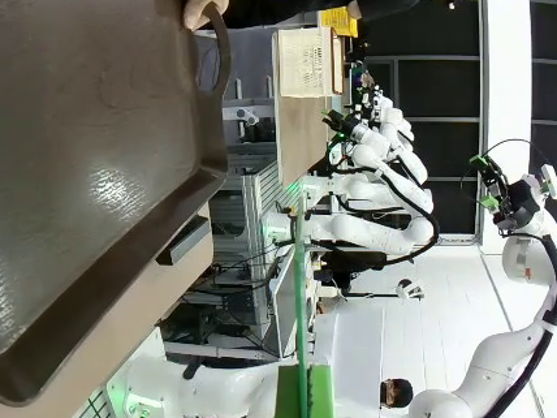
[INFO] the surface at x=1, y=52 camera distance: 0.264 meters
[INFO] dist the surface at x=198, y=142 to the surface at x=57, y=102: 0.222 meters
[INFO] farther from viewpoint the surface at x=57, y=102 vs the surface at x=523, y=227: The surface at x=523, y=227
[INFO] the surface at x=74, y=21 depth value: 0.331 meters
[INFO] distance camera to the surface at x=435, y=81: 5.411 meters
[INFO] range to the surface at x=198, y=142: 0.528 meters
[INFO] the surface at x=534, y=20 depth: 4.700 meters
